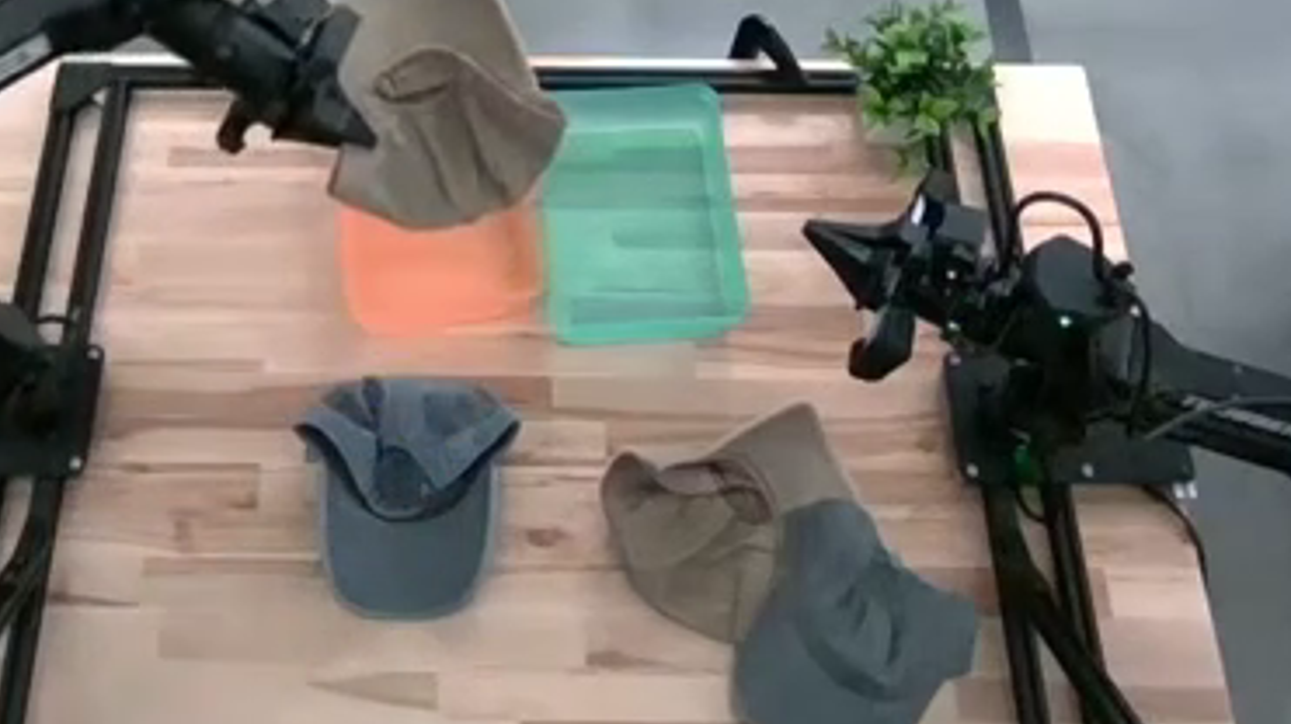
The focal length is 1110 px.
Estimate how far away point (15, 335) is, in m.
0.905
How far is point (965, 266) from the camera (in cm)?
81.5
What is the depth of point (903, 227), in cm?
88.5
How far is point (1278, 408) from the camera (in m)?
0.834
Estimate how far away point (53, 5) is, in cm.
71.2
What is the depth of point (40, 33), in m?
0.707
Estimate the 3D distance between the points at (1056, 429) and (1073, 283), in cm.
19.7
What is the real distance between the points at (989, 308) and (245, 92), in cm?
59.4
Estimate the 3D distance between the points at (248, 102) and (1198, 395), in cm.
75.6
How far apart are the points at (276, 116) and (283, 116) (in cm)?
0.5
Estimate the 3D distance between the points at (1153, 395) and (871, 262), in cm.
23.1
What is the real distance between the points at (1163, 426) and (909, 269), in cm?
25.6
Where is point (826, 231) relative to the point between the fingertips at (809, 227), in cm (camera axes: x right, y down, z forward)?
1.1, 0.3, -1.0
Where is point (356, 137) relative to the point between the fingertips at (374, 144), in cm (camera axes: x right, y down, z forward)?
-1.2, -0.4, -1.9
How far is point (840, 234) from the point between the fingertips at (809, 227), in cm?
2.5
